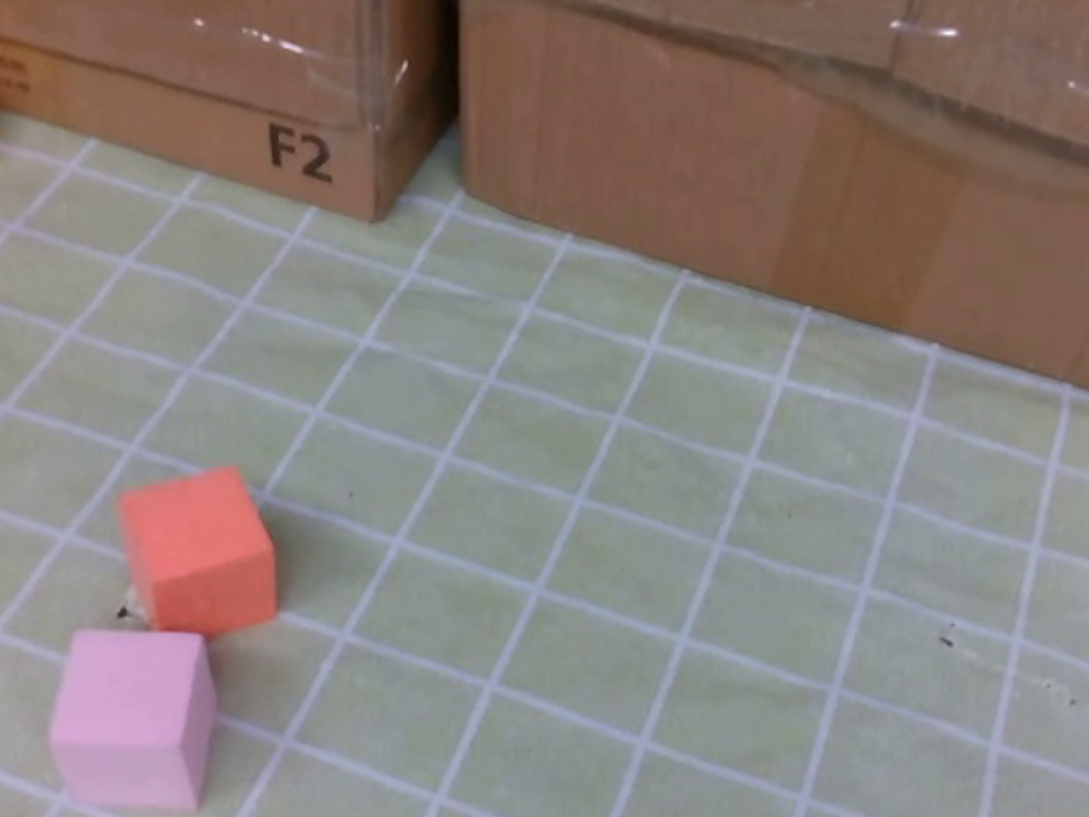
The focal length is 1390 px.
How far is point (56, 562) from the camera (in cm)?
44.1
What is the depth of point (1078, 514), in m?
0.482
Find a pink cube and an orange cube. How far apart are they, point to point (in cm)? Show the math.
Pink cube: pixel (136, 716), depth ≈ 37.2 cm
Orange cube: pixel (199, 548), depth ≈ 40.4 cm
Offset across the image ≈ 4.6 cm
Depth offset = 40.4 − 37.2 = 3.2 cm
Distance = √(offset across the image² + depth offset²) = √(4.6² + 3.2²) = 5.6 cm
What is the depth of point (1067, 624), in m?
0.453
